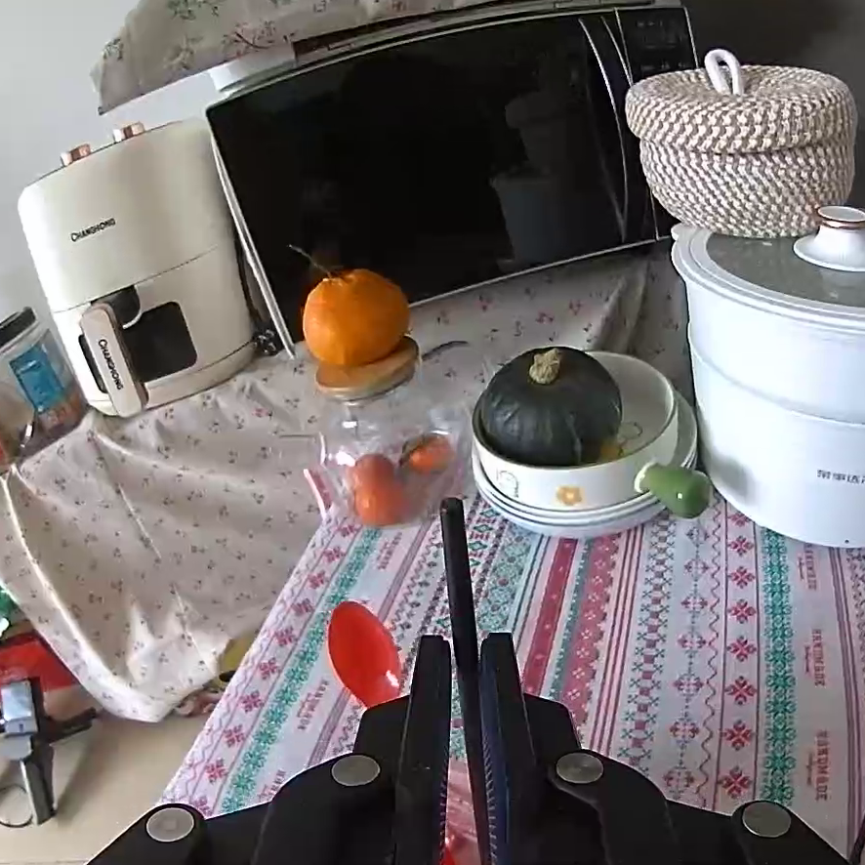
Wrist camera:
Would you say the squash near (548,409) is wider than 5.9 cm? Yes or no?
yes
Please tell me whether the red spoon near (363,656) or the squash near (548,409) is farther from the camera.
squash
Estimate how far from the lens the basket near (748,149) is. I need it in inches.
11.2
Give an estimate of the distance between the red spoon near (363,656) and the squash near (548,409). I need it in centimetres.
22.6
